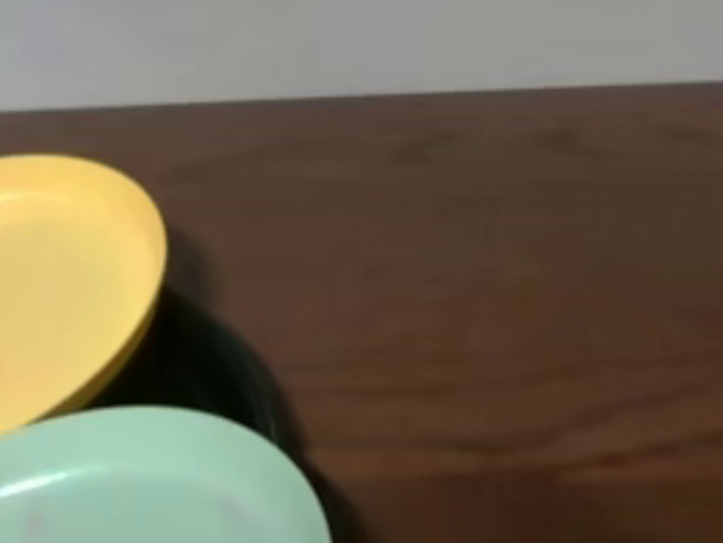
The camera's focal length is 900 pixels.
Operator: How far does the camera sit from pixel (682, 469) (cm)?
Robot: 32.4 centimetres
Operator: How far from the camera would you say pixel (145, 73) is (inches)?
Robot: 24.1 inches
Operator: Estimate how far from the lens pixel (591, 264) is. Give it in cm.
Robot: 43.2 centimetres
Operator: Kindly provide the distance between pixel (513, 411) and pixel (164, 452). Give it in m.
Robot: 0.134 metres
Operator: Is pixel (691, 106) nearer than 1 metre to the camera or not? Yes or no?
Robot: yes
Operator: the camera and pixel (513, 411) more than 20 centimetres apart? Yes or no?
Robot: yes
